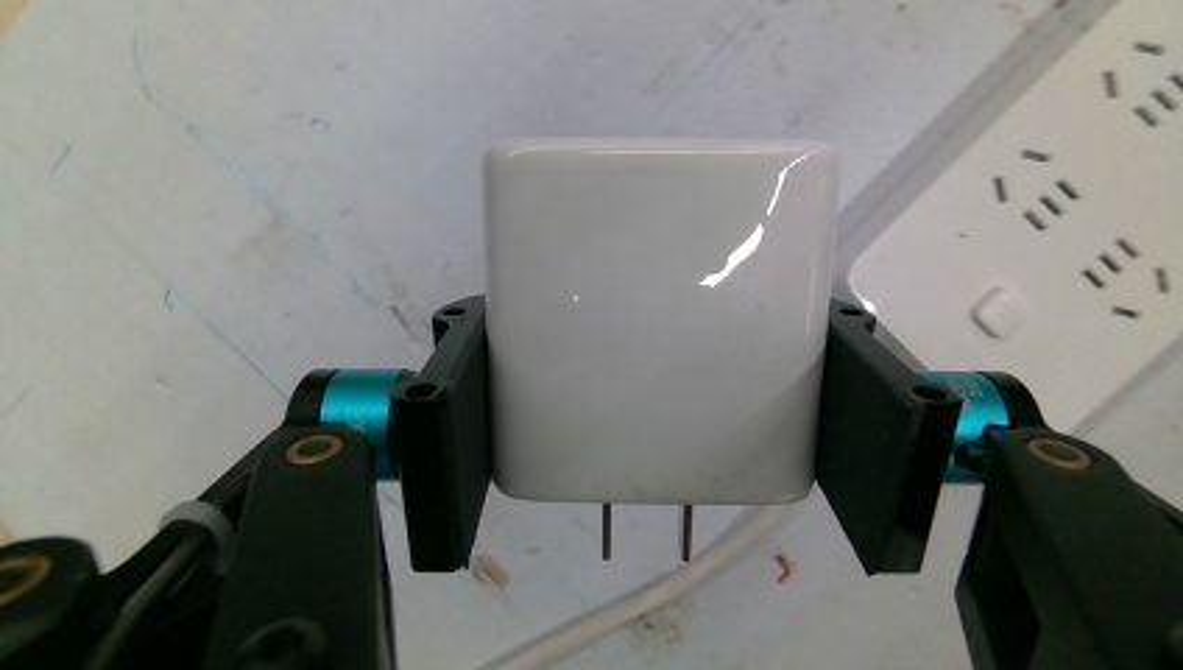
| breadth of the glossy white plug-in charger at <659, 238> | 4.8 cm |
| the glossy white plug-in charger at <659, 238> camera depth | 8.4 cm |
